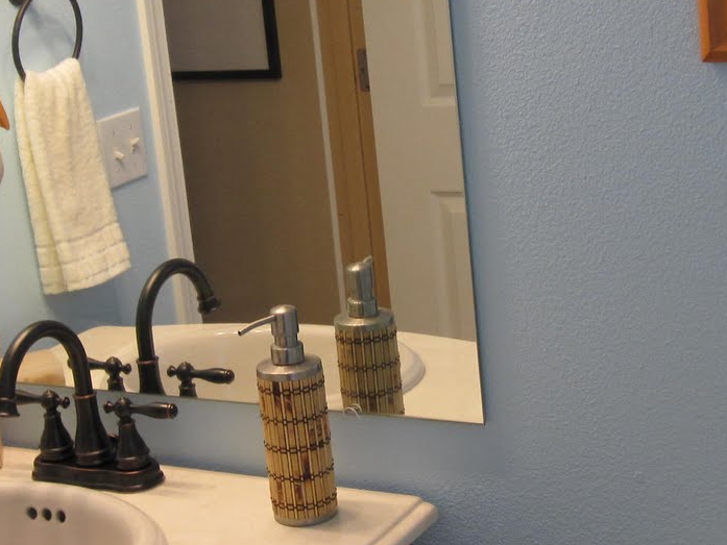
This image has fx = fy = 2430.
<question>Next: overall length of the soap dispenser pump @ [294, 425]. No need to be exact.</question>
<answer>Around 0.2m</answer>
